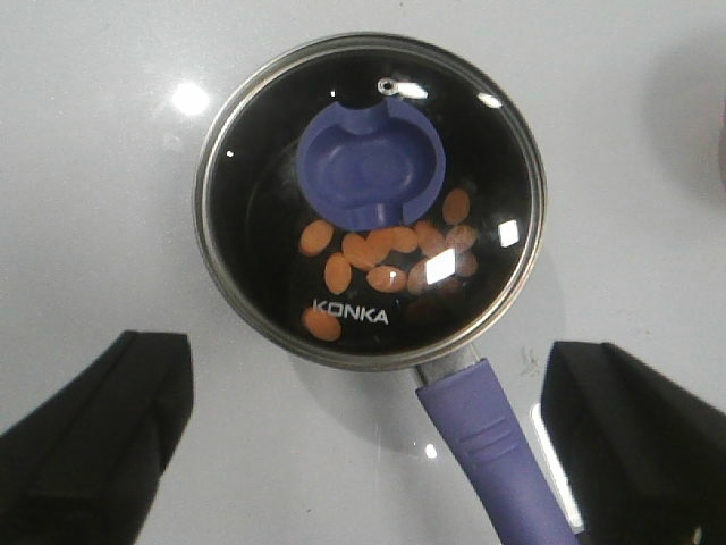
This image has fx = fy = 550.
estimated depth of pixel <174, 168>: 366 mm
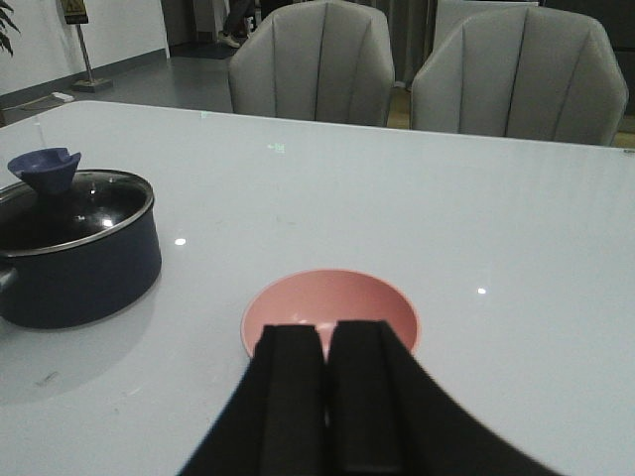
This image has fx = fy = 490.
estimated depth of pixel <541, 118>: 1196 mm
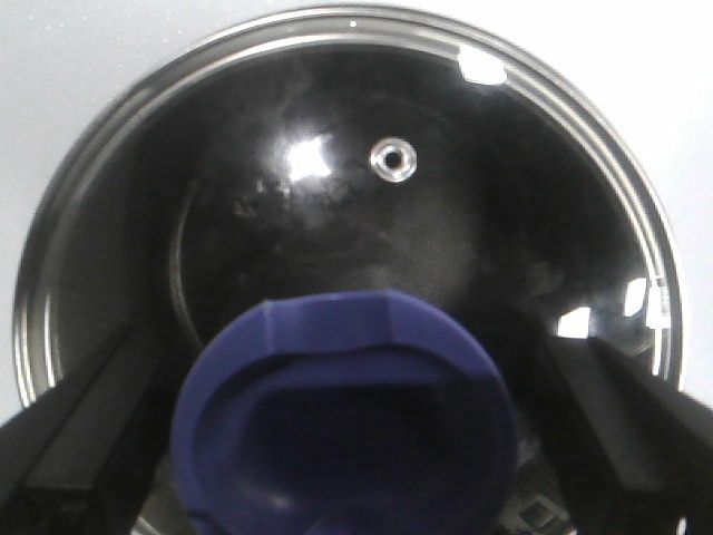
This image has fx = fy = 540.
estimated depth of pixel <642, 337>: 139 mm
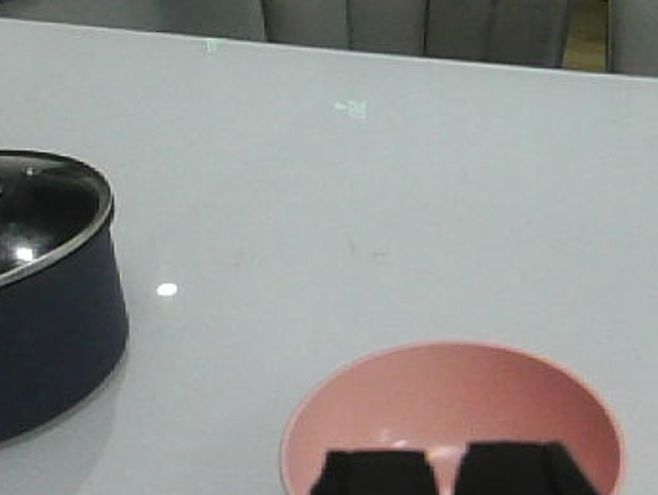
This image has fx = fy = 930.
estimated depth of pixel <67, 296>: 456 mm
